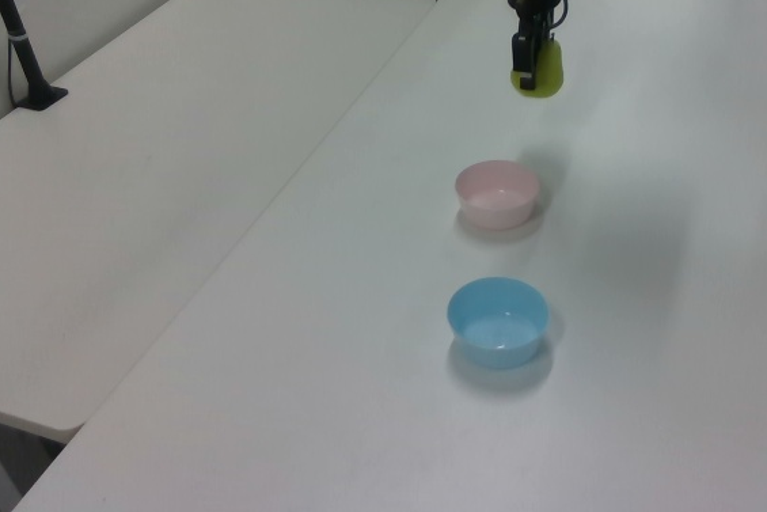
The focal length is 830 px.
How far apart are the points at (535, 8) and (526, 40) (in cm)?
4.3
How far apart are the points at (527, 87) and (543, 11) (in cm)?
11.7
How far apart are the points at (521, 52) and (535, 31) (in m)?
0.034
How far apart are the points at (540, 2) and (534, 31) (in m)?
0.044
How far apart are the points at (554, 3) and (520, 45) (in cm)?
7.1
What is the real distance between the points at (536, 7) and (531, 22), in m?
0.023
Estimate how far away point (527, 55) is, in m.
1.110
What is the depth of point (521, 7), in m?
1.101
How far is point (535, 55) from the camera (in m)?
1.141
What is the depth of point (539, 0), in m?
1.088
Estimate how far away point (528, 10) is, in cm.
109.9
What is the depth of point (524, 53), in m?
1.111
